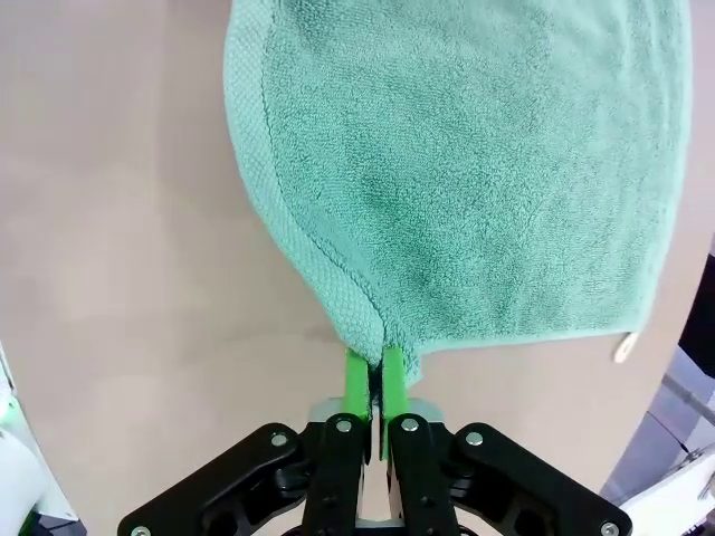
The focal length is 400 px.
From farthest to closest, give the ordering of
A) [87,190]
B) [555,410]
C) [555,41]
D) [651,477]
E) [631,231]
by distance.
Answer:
[651,477], [555,410], [631,231], [555,41], [87,190]

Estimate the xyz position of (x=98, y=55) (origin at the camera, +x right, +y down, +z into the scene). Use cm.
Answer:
(-12.9, -11.0, 14.8)

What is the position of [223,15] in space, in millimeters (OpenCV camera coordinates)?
(-65, -125, 156)

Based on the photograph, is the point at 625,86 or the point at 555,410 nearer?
the point at 625,86

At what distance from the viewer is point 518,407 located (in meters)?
0.30

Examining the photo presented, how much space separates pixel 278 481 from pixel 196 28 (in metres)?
0.19

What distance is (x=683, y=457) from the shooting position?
1.61 metres

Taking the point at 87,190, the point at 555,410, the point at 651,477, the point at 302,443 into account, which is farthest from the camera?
the point at 651,477

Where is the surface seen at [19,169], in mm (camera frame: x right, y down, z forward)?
(-184, -58, 156)

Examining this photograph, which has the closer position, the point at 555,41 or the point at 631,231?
the point at 555,41

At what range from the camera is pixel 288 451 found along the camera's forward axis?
0.10 m

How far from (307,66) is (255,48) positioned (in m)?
0.04

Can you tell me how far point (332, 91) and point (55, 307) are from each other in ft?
0.64

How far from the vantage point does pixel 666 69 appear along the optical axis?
213mm

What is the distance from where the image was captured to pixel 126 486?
0.25 m

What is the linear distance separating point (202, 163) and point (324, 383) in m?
0.15

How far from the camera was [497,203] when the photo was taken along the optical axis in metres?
0.23

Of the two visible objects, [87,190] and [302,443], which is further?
[87,190]

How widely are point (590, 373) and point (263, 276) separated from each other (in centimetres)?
28.1

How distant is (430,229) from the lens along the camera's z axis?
8.57 inches

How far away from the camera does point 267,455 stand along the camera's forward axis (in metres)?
0.09

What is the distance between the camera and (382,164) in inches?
7.70

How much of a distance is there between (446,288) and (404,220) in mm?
53
